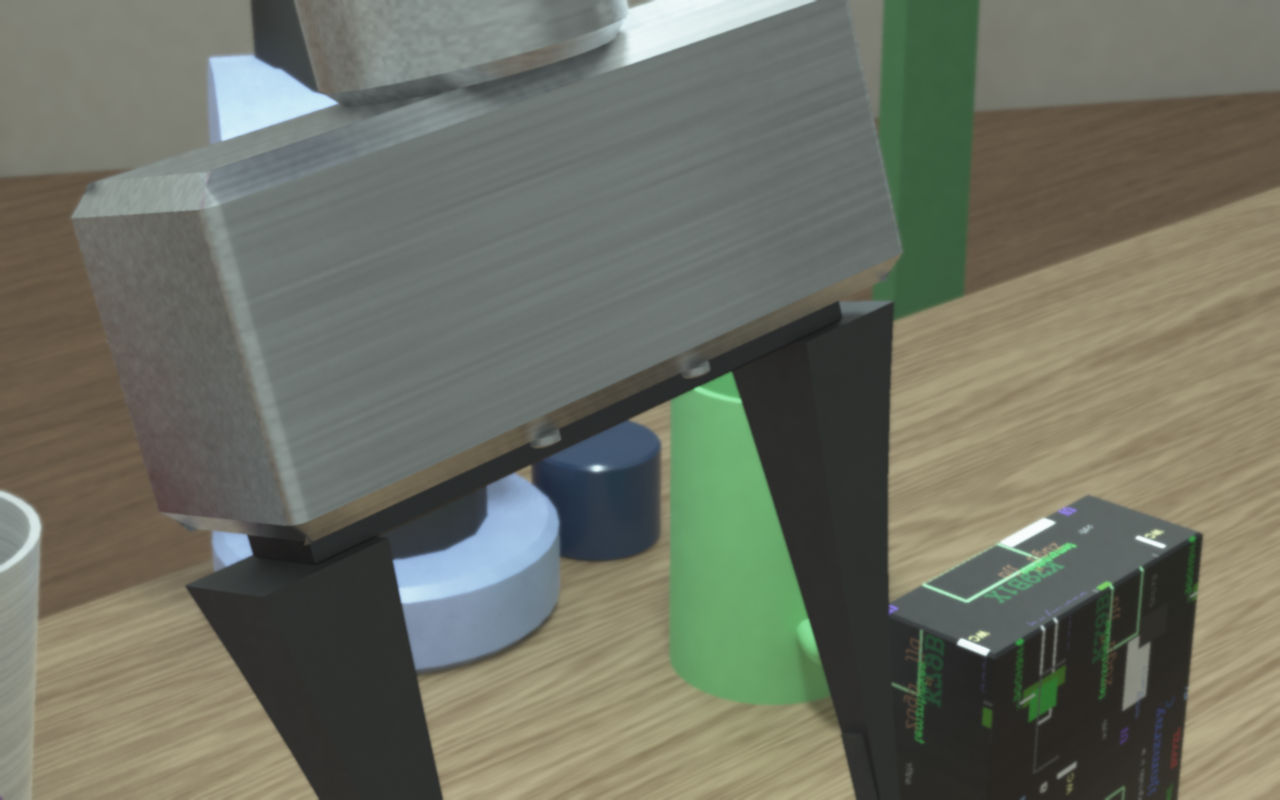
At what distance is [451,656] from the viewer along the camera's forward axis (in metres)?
0.892

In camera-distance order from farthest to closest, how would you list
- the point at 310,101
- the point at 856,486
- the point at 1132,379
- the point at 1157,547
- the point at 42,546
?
1. the point at 42,546
2. the point at 1132,379
3. the point at 310,101
4. the point at 1157,547
5. the point at 856,486

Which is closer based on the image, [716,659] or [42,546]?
[716,659]

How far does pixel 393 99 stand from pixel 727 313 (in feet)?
0.222

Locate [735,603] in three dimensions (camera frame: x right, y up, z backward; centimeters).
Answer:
(3.3, -7.1, -86.1)

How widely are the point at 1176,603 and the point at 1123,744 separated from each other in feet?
0.124

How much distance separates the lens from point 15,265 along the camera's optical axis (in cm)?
346.7

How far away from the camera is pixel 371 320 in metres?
0.363

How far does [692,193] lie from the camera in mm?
405

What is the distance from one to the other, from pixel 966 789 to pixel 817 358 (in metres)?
0.180

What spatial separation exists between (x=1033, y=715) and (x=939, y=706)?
2.3cm

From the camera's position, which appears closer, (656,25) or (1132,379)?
(656,25)

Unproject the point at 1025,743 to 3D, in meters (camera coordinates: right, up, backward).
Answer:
(0.091, -0.081, -0.586)

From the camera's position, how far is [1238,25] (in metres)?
4.250

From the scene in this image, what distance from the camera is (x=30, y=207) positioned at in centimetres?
370.8

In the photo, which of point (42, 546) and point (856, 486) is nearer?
point (856, 486)

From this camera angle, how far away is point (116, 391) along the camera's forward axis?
9.970ft

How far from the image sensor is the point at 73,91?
382.3 centimetres

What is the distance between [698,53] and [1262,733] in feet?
1.718

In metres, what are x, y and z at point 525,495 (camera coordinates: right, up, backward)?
(-0.044, -0.037, -0.953)

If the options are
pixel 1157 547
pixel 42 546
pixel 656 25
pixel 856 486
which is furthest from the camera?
pixel 42 546

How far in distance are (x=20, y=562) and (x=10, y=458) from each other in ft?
7.150

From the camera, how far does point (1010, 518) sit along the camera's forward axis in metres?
1.016
